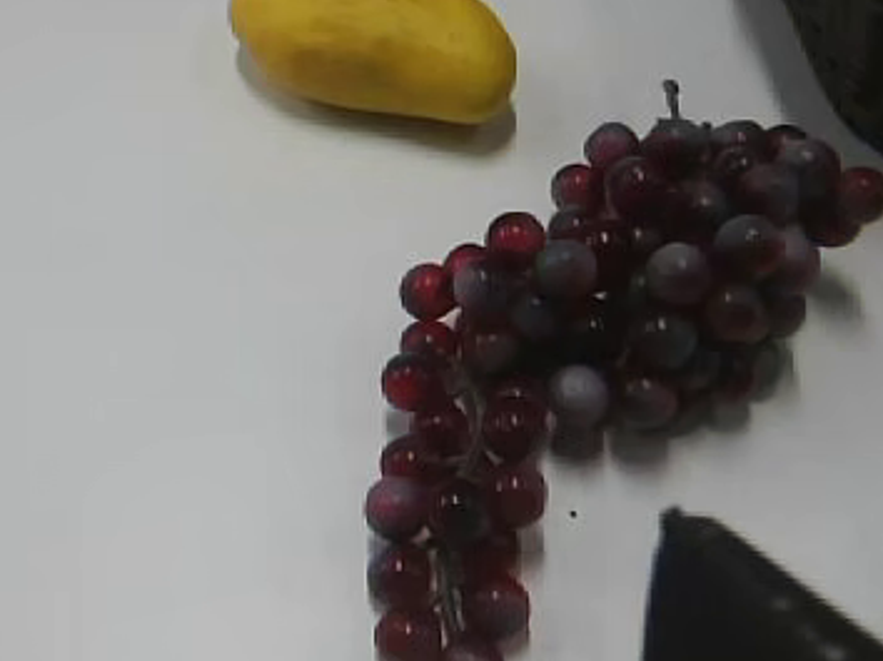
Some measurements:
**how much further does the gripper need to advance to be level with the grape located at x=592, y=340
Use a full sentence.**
Counting only the direction the gripper points, the grape located at x=592, y=340 is ahead of the jaw tips by 9.6 in.

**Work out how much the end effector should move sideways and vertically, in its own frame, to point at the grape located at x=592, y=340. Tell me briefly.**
You'd move 3.8 in to the right and 3.2 in down.

